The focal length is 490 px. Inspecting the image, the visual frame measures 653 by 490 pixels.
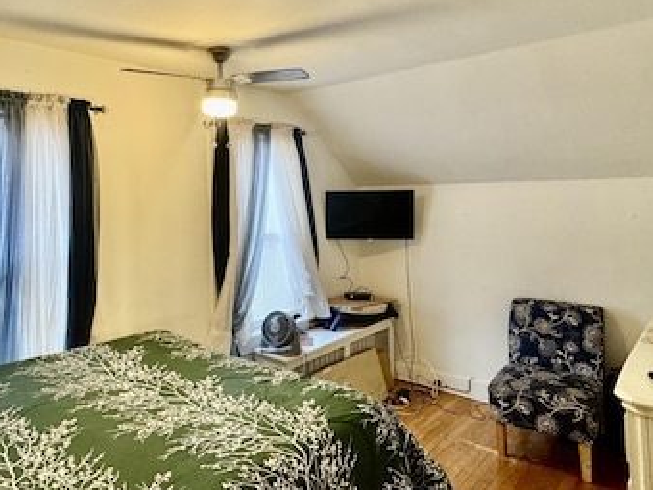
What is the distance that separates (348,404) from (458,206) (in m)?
2.61

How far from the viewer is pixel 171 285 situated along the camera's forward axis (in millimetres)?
3205

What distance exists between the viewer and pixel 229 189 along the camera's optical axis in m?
3.40

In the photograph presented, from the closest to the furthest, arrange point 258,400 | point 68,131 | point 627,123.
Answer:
point 258,400 → point 68,131 → point 627,123

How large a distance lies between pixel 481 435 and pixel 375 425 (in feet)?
6.82

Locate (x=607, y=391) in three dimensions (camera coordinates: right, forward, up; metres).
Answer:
(1.71, 3.46, -0.86)

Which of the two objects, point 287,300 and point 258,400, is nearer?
point 258,400

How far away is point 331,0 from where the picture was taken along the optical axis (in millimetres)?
2023

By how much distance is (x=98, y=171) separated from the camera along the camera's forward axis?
107 inches

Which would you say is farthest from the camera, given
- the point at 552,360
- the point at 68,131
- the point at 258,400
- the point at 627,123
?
the point at 552,360

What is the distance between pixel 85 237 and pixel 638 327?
3.53m

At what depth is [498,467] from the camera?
10.9 ft

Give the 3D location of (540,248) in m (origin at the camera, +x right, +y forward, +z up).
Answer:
(1.54, 3.87, 0.01)

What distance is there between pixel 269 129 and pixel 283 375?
6.93 feet

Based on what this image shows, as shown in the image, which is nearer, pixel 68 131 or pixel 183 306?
pixel 68 131

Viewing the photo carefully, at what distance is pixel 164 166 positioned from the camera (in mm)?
3095

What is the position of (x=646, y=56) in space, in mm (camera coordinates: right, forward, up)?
(1635, 2641, 1000)

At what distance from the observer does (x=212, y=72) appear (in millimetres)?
3116

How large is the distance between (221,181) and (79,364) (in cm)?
153

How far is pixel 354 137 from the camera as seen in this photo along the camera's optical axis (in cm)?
410

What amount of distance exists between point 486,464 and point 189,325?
2039 mm

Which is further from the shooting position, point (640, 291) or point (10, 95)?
point (640, 291)

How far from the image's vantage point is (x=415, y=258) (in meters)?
4.46
